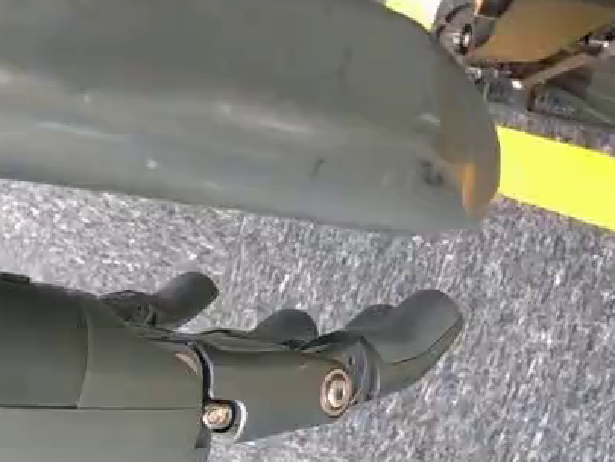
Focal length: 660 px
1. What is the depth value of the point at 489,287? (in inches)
The depth of the point at 489,287 is 24.7 in.
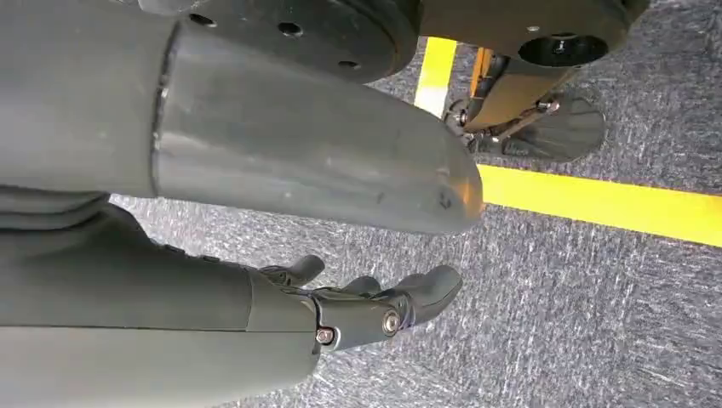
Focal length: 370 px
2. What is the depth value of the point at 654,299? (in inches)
The depth of the point at 654,299 is 18.7 in.
